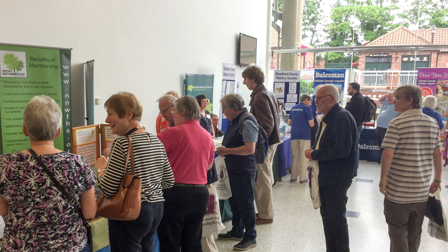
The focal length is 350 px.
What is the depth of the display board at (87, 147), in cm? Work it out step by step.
Endpoints: (90, 125), (90, 166)
Physical size ~ 32.1 cm
Size in the image = 166 - 125 = 41 px
Distance from the camera = focal length * physical size / size in the image = 350 * 32.1 / 41 = 274.0 cm
